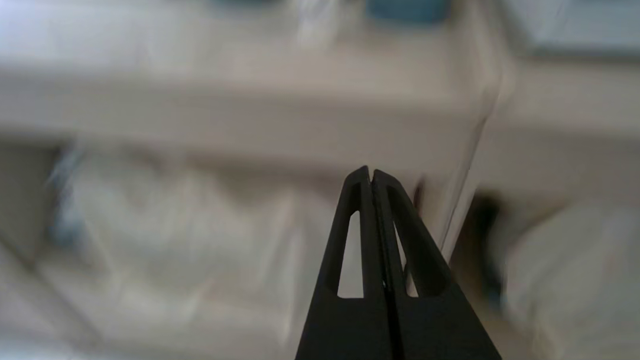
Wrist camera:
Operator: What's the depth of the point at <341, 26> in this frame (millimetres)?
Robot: Approximately 516mm
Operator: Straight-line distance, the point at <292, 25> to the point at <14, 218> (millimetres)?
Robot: Approximately 705mm
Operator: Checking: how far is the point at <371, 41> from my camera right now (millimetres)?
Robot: Approximately 484mm
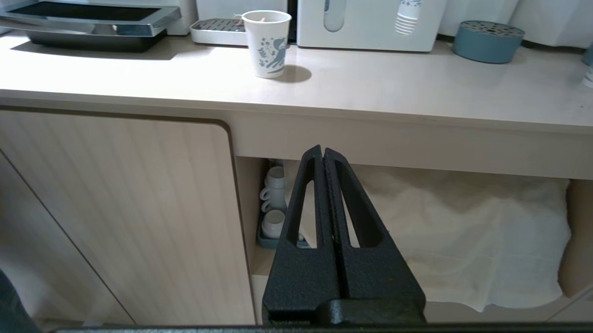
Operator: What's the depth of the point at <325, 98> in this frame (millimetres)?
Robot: Approximately 453mm
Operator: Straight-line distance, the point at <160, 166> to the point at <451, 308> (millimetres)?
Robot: Approximately 809mm
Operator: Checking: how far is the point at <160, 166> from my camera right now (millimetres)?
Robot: Approximately 517mm
